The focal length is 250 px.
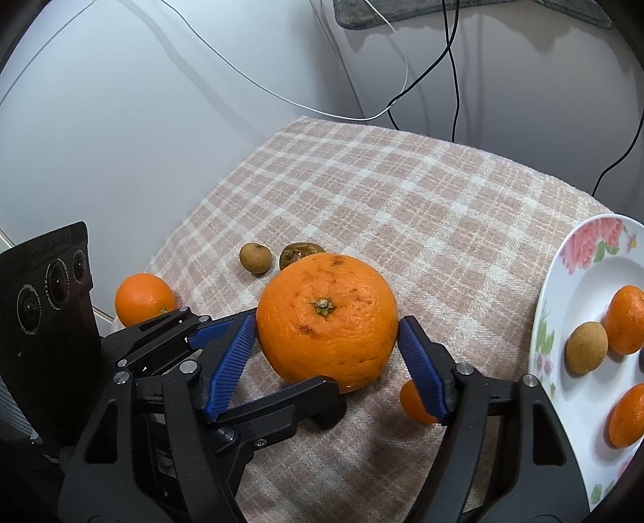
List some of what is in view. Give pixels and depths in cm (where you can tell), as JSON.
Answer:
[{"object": "small mandarin", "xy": [414, 402]}, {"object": "longan", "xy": [586, 348]}, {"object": "flowered white plate", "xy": [595, 281]}, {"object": "big orange", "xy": [326, 317], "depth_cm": 10.0}]

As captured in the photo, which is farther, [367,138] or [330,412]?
[367,138]

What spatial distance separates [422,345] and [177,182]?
1.189 feet

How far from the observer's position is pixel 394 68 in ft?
1.052

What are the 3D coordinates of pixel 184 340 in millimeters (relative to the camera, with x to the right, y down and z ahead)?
(-85, 53, 128)

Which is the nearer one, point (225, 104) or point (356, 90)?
point (225, 104)

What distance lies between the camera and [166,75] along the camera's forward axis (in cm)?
21.6

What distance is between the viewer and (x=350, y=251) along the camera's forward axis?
0.599 ft

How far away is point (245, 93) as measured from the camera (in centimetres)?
30.8

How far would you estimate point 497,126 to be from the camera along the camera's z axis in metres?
0.272

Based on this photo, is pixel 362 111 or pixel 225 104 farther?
pixel 362 111

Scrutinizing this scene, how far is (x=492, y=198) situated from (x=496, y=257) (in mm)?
55

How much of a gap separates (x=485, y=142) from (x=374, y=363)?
396mm

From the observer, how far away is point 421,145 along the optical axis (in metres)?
0.217

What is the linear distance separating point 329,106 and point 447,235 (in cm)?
38.5

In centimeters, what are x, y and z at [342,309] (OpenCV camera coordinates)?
(0.7, 2.3, 10.1)

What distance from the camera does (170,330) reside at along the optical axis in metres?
0.126

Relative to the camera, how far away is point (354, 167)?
0.779 ft
